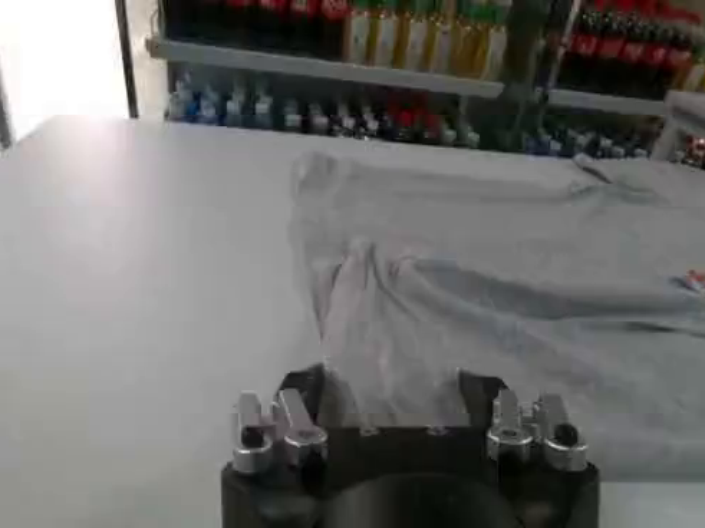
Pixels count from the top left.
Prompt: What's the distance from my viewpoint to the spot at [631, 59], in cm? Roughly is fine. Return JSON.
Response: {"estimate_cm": 121}

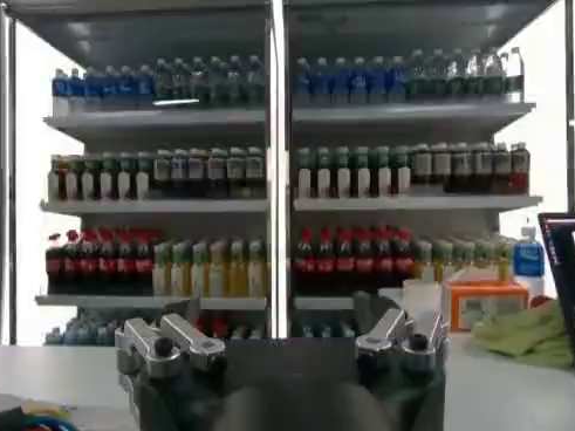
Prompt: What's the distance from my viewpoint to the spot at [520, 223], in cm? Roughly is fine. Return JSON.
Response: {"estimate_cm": 172}

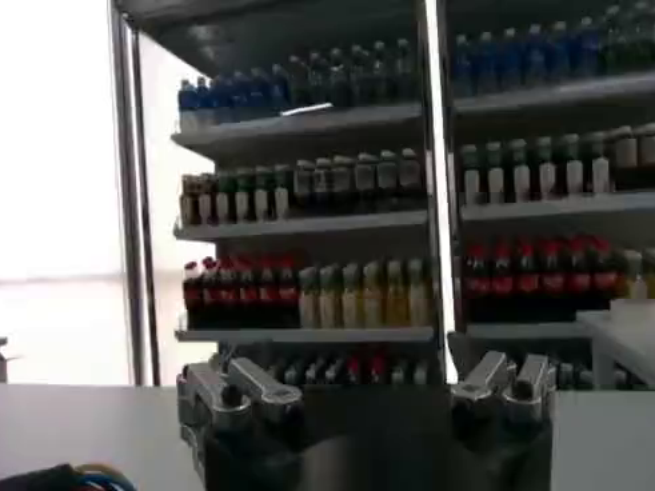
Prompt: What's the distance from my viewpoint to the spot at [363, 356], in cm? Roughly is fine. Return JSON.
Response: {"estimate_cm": 150}

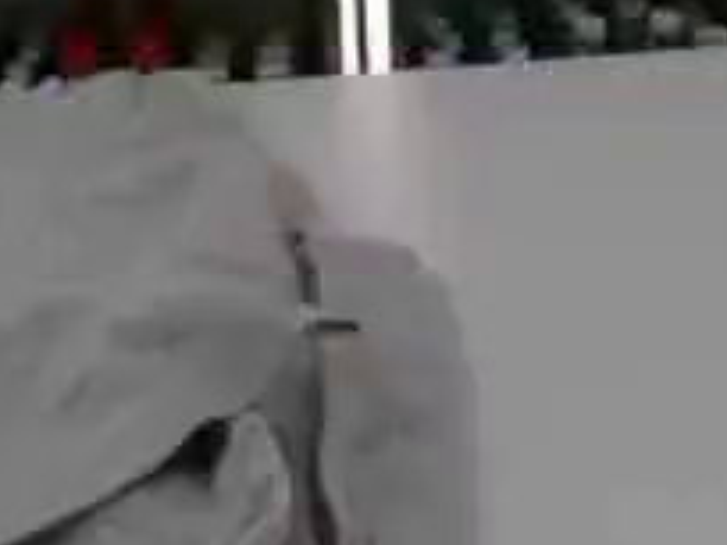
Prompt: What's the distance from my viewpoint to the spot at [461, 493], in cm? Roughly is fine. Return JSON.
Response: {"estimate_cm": 28}

